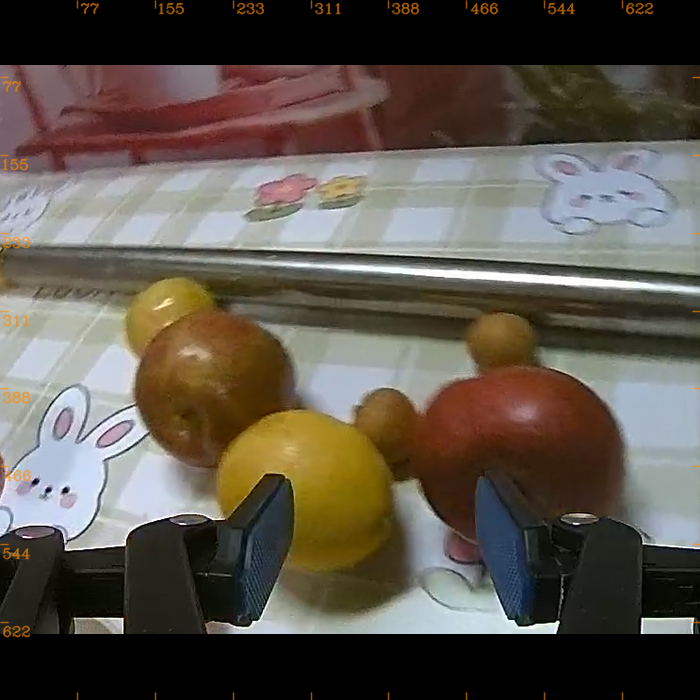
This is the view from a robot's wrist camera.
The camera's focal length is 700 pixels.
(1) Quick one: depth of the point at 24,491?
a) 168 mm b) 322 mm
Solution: b
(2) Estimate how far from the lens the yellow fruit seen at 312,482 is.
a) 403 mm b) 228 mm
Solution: b
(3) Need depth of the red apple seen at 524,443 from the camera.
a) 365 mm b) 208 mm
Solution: b
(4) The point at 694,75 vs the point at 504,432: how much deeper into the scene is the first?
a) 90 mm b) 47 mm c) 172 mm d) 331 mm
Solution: d
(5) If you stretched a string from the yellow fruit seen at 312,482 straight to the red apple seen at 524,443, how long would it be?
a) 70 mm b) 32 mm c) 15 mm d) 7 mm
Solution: a
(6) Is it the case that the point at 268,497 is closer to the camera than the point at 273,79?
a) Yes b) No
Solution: a
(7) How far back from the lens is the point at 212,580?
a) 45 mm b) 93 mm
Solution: b
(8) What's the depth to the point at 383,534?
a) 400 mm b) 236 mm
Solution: b
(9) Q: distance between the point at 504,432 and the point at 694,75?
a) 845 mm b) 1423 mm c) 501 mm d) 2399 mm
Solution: c
